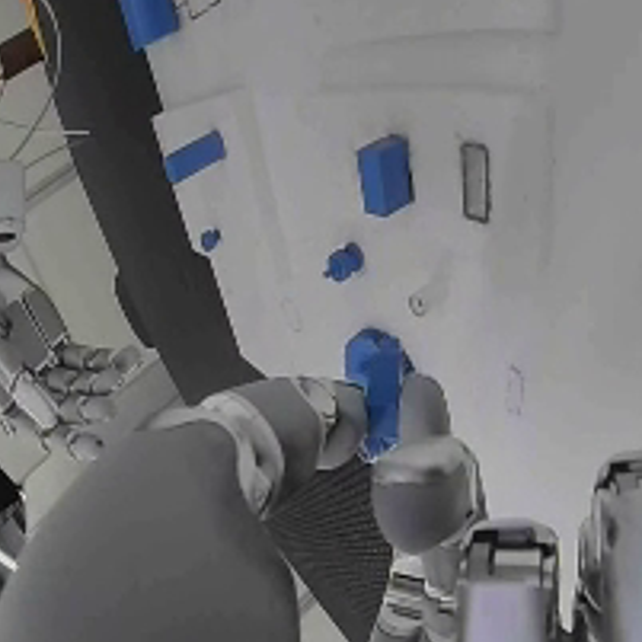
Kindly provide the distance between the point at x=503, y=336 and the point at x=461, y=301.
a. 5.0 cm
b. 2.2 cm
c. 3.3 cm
b
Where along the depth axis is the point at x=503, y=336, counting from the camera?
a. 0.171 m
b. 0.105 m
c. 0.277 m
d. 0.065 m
a
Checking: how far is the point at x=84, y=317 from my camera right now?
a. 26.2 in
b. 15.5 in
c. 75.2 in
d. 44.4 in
c
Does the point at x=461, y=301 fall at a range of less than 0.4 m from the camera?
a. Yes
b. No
a
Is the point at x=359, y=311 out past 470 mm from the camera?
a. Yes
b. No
b
